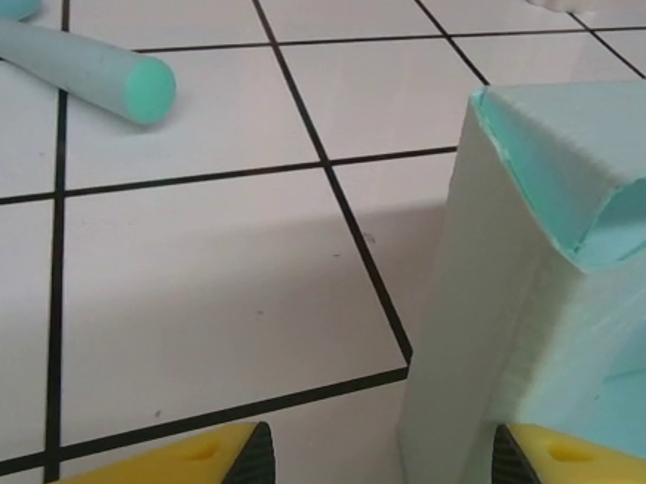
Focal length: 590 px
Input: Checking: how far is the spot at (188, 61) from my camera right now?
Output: 11.3 in
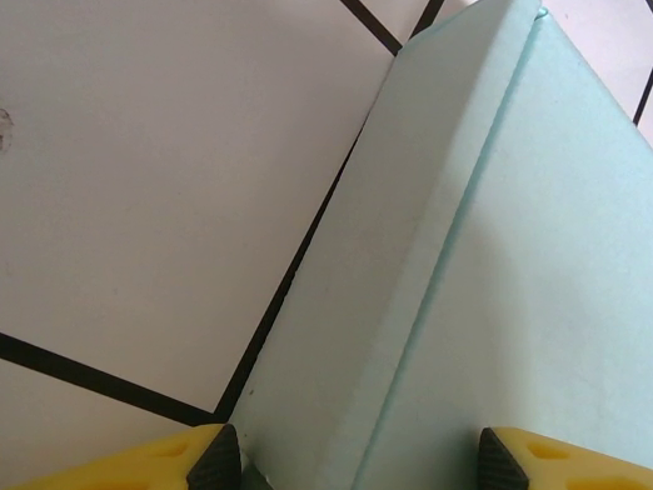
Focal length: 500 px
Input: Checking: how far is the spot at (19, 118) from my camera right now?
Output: 3.4 in
